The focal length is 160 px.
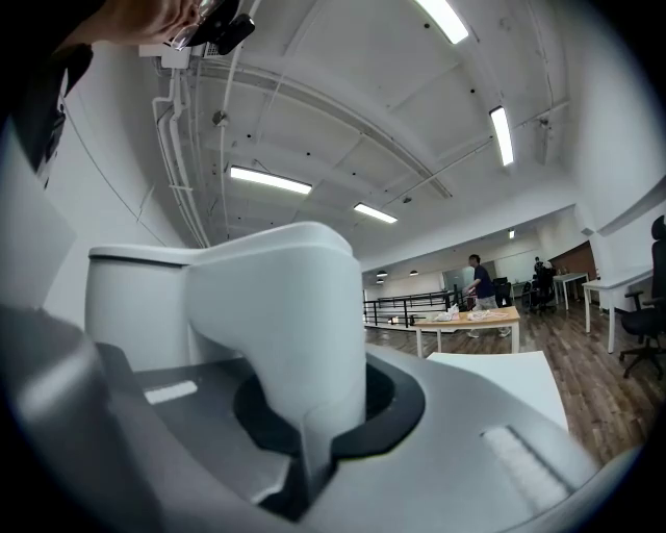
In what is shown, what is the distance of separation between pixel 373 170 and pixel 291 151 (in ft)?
4.99

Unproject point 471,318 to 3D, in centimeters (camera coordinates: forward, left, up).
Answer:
(126.7, -138.7, -56.1)

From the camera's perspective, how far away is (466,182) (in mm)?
2660

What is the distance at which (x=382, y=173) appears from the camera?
2804 millimetres

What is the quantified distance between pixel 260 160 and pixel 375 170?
6.920ft

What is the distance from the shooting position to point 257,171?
1.72m

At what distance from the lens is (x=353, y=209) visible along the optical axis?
4.19 m

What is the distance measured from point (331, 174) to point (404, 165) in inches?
55.28

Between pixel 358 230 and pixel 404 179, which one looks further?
pixel 358 230

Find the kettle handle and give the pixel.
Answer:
[276,313]

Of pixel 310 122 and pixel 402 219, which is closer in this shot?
pixel 310 122

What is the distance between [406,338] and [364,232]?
377.5 centimetres

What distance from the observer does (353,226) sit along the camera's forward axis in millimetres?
5202

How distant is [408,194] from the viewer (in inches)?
131.14

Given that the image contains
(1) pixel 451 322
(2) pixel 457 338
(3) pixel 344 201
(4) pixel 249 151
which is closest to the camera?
(1) pixel 451 322

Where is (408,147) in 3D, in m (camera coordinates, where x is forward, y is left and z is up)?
(2.051, -1.154, 1.846)

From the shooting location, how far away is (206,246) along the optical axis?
359.4 cm

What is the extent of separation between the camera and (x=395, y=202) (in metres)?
3.70
